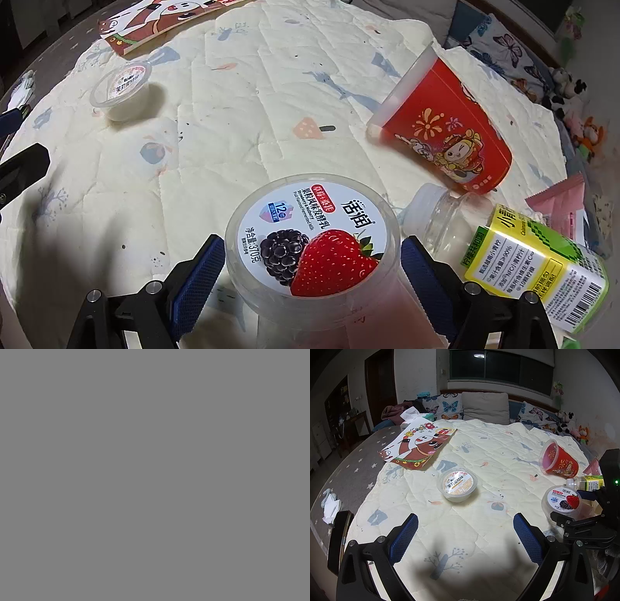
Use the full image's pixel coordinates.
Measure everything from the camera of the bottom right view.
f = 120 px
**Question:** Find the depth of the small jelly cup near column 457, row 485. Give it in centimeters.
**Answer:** The small jelly cup near column 457, row 485 lies at roughly 20.9 centimeters from the camera.

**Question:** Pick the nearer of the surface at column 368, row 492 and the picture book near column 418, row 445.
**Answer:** The nearer to the camera, of the surface at column 368, row 492 and the picture book near column 418, row 445, is the surface at column 368, row 492.

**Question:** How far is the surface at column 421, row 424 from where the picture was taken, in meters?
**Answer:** The range from the camera to the surface at column 421, row 424 is 0.411 meters.

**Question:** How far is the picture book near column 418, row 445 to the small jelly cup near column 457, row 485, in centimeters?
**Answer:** The 3D distance between the picture book near column 418, row 445 and the small jelly cup near column 457, row 485 comes to 21.8 centimeters.

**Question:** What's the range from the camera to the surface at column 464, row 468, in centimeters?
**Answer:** The camera is separated from the surface at column 464, row 468 by 28.2 centimeters.

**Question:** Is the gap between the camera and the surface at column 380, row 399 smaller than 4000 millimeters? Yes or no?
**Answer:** yes

